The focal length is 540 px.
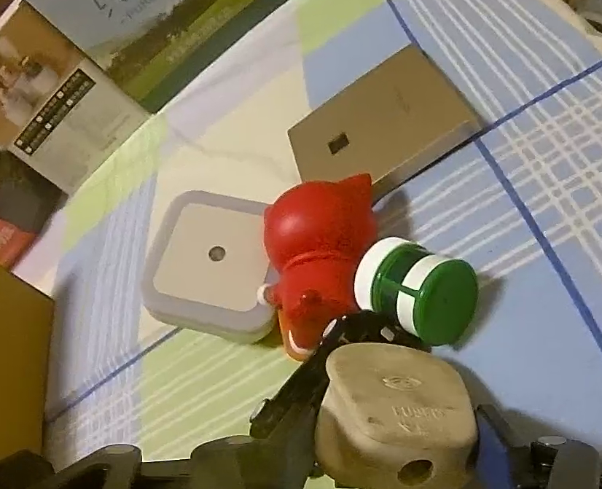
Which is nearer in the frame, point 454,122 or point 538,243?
point 538,243

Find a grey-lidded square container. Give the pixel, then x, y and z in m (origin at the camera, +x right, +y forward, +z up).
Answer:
(210,262), at (-0.041, 0.243, -0.008)

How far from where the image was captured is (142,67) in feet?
1.58

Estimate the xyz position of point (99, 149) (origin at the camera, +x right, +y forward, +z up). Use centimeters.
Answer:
(-20.9, 53.2, 9.8)

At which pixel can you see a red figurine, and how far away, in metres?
[321,241], 0.212 metres

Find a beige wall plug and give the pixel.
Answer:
(398, 423)

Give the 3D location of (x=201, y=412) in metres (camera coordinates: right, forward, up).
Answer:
(-0.050, 0.253, -0.080)

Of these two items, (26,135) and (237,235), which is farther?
(26,135)

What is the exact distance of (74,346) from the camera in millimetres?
376

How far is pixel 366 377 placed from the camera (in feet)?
0.45

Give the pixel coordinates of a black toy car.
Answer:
[356,332]

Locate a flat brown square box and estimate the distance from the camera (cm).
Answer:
(380, 122), 26.8 cm

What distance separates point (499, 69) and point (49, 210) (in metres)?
0.50

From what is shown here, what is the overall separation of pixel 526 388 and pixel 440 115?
0.14 m

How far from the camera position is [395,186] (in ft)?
0.81

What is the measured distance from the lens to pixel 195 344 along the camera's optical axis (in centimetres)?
28.4

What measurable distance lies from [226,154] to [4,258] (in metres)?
0.36

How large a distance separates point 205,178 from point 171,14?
19.1 centimetres

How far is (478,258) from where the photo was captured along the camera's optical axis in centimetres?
19.9

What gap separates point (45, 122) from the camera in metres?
0.50

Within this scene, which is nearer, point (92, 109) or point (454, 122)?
point (454, 122)

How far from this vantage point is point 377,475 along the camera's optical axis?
11.9cm
